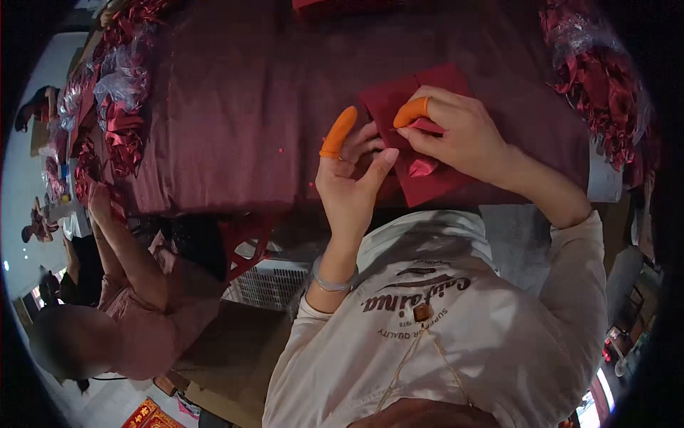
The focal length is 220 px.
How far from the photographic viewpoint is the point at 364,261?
0.436m

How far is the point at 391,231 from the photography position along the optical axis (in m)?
0.455

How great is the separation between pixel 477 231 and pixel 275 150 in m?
0.417

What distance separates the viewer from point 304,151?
0.261 metres

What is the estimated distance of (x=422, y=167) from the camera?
0.709 feet

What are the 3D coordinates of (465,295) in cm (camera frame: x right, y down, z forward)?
(14.5, 8.7, 20.1)

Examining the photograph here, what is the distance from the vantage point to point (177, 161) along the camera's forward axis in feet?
1.024

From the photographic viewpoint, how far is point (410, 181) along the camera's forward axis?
23.0cm

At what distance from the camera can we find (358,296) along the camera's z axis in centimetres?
30.3

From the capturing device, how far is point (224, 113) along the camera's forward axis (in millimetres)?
271

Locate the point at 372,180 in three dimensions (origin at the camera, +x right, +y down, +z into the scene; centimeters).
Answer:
(3.8, -3.8, 21.7)

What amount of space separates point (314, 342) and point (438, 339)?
160mm

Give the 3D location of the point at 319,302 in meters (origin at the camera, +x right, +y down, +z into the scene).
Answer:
(-0.026, 0.132, 0.326)

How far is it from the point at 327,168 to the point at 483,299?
218 millimetres

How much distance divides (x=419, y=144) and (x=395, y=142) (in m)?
0.027

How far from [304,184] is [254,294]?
1.312 metres

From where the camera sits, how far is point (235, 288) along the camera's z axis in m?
1.366
